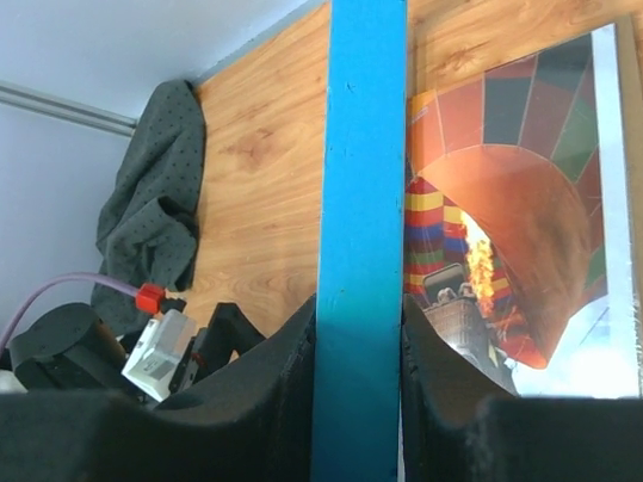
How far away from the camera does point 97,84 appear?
924 mm

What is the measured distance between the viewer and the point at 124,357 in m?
0.47

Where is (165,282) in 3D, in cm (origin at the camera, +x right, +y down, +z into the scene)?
(-22.9, 6.1, 79.9)

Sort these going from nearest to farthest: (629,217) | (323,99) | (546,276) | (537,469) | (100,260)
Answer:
(537,469), (629,217), (546,276), (323,99), (100,260)

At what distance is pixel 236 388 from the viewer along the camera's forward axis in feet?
0.27

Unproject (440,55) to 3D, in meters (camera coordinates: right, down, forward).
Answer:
(0.110, -0.171, 0.460)

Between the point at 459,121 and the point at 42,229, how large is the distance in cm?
82.5

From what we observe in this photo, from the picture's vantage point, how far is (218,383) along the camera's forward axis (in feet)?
0.28

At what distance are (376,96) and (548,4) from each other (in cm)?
33.8

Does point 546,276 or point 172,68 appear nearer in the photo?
point 546,276

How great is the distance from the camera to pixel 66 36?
2.573ft

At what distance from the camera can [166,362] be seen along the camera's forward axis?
1.337 ft

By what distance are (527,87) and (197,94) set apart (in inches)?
23.40

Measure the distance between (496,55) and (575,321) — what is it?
22.7 cm

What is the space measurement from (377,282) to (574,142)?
11.60 inches

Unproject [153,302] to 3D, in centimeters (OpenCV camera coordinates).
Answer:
(-13.2, 4.9, 42.9)

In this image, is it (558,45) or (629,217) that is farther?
(558,45)

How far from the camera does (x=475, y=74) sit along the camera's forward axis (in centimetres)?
42.3

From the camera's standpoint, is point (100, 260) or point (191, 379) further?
point (100, 260)

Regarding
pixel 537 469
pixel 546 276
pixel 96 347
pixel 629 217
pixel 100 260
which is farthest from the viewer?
pixel 100 260

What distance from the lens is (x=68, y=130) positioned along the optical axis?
102.0 cm

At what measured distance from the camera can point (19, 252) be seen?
950 mm

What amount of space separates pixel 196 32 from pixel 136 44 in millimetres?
107
